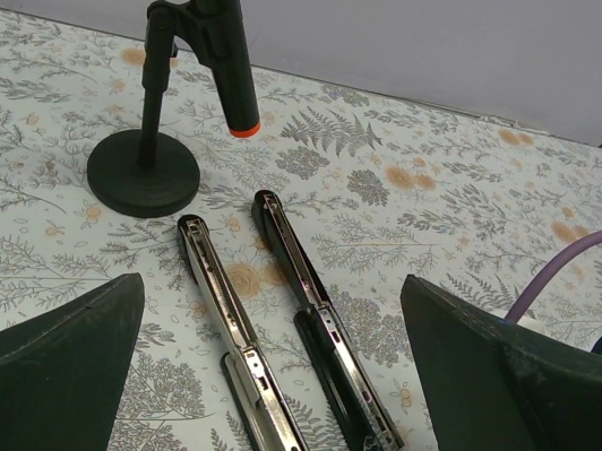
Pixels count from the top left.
Q: Does the microphone at [221, 48] lie beyond 6in of the camera? Write 1 for yes and 0 for no.
A: 1
Q: What distance separates the floral bench at [467, 217] from the camera? Reply in plain English.
A: Roughly 23.8in from the viewpoint.
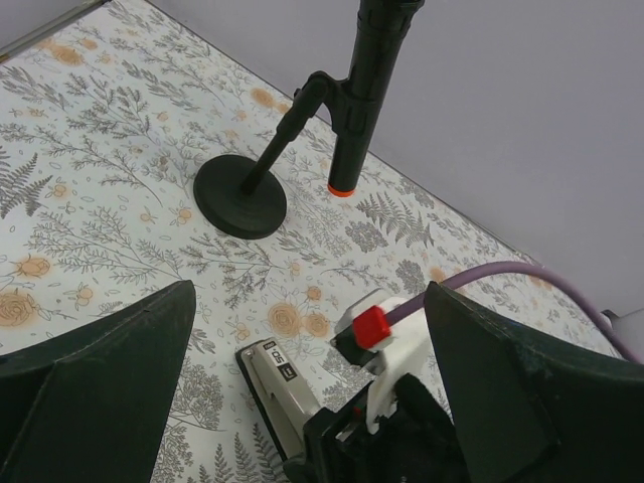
Q: Does the round stand at [239, 197] lie beyond 14in of the camera? Write 1 for yes and 0 for no.
A: 1
Q: What distance separates the surface at [634, 168] from the camera? Reply in plain English.
A: Roughly 24.7in from the viewpoint.
